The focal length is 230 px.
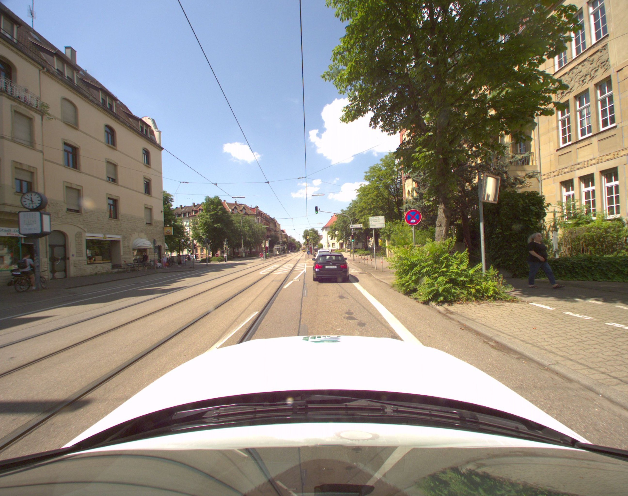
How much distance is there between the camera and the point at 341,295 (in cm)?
777

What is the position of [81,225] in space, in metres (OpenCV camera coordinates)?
(-19.35, -1.71, 19.17)

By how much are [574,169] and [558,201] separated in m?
2.09

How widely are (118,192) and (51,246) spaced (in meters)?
8.13

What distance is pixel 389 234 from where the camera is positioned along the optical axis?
23.3 metres

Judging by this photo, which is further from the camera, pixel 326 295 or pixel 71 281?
pixel 71 281

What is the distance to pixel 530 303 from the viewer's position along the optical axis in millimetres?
5531

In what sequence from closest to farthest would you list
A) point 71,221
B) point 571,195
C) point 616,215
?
point 616,215 → point 571,195 → point 71,221

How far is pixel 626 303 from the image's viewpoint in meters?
4.93

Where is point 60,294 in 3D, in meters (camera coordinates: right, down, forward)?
(-13.13, 2.38, 11.94)

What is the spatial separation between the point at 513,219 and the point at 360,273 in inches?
325

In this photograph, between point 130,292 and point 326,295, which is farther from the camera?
point 130,292

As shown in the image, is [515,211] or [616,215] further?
[616,215]

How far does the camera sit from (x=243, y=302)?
7014 mm

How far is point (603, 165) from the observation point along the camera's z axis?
1075 centimetres

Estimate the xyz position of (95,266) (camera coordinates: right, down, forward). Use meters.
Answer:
(-19.18, 1.64, 20.23)

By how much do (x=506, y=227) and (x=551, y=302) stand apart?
12.5 ft

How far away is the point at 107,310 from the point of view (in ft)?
23.0

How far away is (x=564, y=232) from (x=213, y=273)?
21.6 m

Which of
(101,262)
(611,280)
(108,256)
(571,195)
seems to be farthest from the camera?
(108,256)

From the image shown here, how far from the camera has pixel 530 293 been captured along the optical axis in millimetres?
6359

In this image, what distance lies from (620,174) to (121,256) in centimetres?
3519

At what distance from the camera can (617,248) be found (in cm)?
1024
